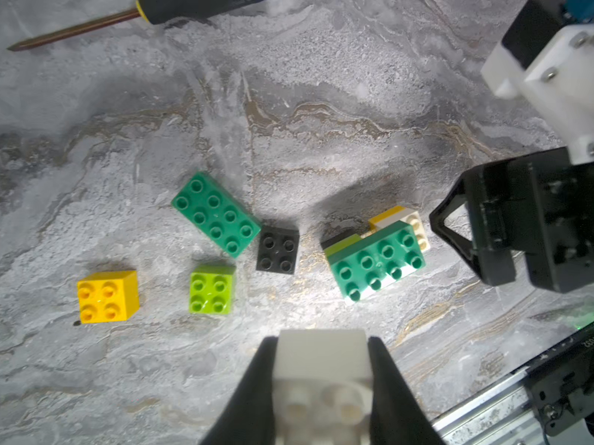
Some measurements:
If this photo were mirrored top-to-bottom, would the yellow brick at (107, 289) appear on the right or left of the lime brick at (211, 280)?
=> left
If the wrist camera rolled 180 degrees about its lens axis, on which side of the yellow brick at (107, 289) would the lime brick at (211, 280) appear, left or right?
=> left
